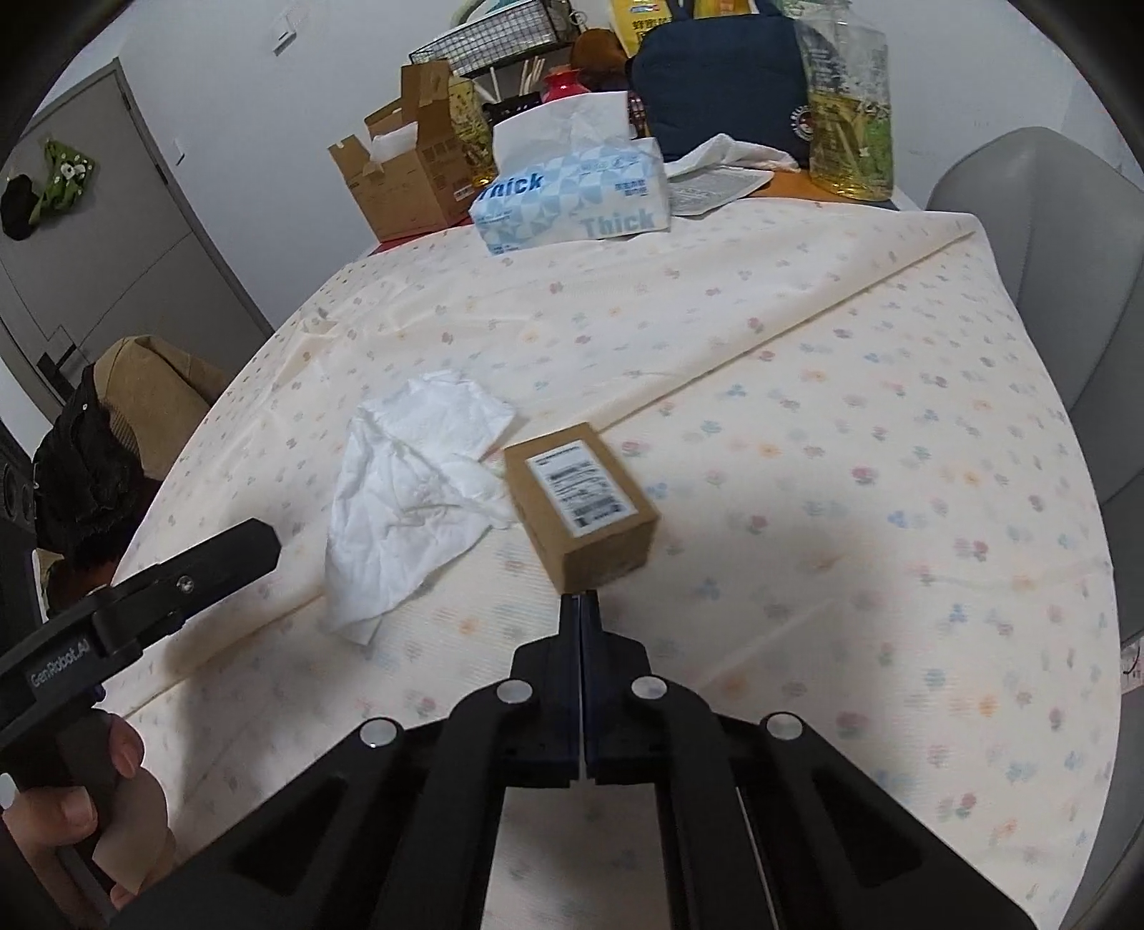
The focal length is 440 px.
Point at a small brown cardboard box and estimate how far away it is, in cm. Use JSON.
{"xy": [590, 521], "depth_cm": 12.0}
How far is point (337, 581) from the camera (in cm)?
15.1
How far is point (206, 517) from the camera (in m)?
0.22
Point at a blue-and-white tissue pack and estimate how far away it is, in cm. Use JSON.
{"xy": [573, 179], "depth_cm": 24.0}
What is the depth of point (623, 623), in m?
0.13
